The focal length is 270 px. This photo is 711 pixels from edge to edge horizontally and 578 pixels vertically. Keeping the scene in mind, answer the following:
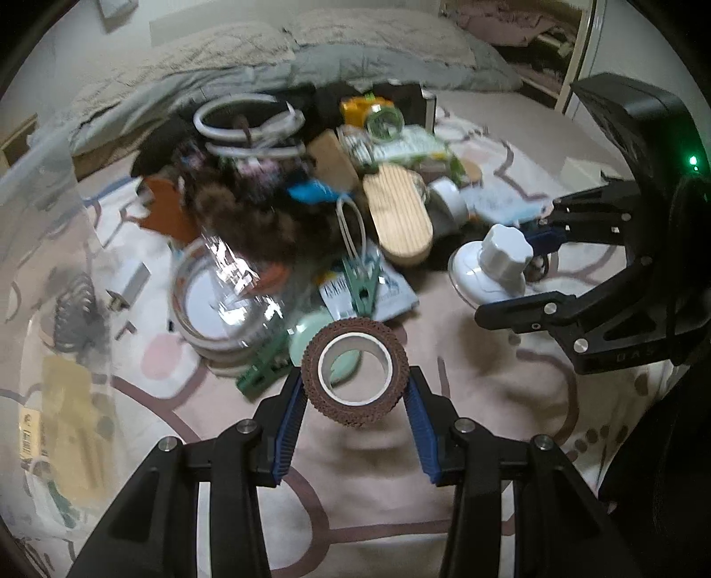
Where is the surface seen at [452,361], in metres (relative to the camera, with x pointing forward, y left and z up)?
(0.192, -0.074, -0.042)

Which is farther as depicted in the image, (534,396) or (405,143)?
(405,143)

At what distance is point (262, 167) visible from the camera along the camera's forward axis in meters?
0.151

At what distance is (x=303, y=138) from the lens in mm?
189

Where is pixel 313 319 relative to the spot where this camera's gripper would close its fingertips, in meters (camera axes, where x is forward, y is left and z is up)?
(0.056, 0.027, 0.025)

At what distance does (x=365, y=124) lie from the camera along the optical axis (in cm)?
25.7

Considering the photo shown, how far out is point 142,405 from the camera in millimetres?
159

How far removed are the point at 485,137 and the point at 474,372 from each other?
0.408m

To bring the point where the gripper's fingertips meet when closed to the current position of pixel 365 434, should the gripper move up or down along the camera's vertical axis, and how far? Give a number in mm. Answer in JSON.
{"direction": "down", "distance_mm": 48}

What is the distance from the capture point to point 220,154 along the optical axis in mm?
145

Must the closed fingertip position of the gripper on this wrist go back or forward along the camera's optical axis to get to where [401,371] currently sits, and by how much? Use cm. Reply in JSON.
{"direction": "back", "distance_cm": 2.8}

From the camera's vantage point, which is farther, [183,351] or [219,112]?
[183,351]

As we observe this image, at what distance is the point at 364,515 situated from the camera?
13.1 cm

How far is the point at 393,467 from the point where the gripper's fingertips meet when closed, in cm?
7.5

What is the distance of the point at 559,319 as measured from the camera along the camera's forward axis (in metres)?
0.097

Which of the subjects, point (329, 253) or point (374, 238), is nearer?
point (329, 253)

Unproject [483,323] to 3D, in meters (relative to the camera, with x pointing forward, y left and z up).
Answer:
(0.134, -0.070, -0.010)

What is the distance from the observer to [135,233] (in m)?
0.266

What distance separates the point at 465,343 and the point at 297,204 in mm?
159

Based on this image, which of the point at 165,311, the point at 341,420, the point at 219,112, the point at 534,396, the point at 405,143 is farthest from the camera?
the point at 405,143

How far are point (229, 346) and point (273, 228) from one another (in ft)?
0.259

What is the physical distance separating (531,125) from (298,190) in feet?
2.665

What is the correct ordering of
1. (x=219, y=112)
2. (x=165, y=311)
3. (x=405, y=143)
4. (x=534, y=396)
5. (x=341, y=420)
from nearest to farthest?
(x=341, y=420)
(x=219, y=112)
(x=534, y=396)
(x=165, y=311)
(x=405, y=143)

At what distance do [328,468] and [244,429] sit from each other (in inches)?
3.95

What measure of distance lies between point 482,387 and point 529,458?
0.424 feet

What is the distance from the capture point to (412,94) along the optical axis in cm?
29.4

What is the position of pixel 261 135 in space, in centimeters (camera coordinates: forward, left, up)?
(15.1, 6.2, 11.4)
